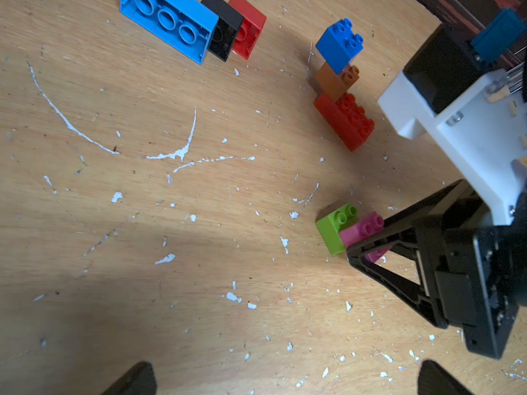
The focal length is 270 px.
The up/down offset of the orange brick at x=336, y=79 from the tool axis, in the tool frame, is 8.4 cm up.
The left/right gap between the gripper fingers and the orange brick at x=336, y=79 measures 5.4 cm to the right.
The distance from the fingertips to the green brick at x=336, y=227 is 14.2 cm.
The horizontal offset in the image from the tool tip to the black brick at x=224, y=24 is 4.5 cm to the left.
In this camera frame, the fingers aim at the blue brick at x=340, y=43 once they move up.
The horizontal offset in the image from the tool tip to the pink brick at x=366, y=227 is 6.5 cm to the right.
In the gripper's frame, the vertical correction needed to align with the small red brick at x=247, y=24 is 12.4 cm up.
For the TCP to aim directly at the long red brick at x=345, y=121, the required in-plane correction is 6.7 cm to the right and 4.8 cm up.
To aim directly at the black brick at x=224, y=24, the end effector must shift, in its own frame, up.
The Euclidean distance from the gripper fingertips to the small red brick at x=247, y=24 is 25.1 cm.
